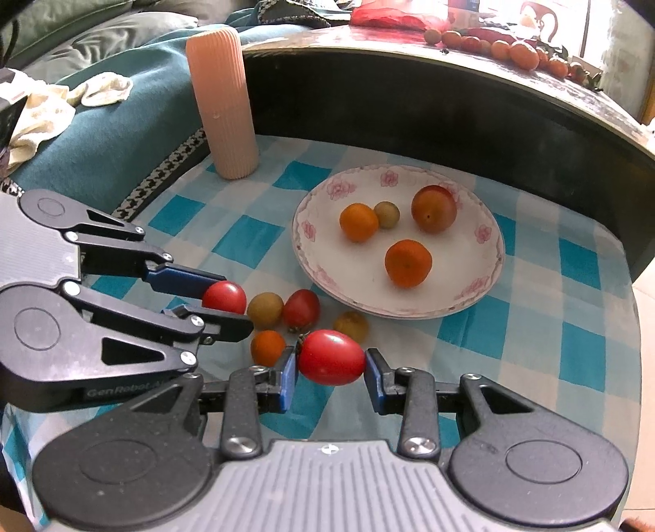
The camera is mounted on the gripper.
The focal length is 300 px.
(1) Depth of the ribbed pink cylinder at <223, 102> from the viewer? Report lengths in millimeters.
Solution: about 265 mm
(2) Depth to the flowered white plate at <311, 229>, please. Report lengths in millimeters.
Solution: about 264 mm
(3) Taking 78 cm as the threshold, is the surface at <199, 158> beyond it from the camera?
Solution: no
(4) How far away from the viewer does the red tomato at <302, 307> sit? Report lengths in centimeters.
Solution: about 21.6 cm
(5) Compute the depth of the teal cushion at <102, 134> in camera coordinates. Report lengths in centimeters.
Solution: about 23.5 cm
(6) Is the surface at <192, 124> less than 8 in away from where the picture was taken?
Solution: no
